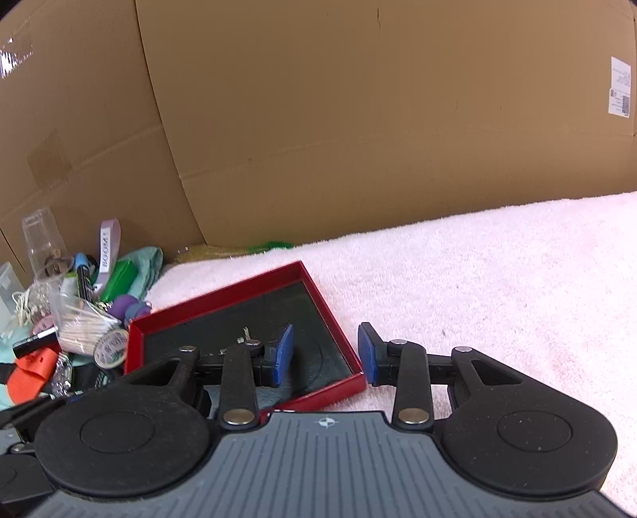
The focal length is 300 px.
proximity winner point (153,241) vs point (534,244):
Point (534,244).
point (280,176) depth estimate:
26.1 centimeters.
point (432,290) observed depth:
18.8 centimeters.
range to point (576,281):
16.5 centimeters.
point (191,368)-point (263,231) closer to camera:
Point (191,368).
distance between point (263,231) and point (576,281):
28.4 centimeters.
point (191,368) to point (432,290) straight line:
15.7 centimeters.
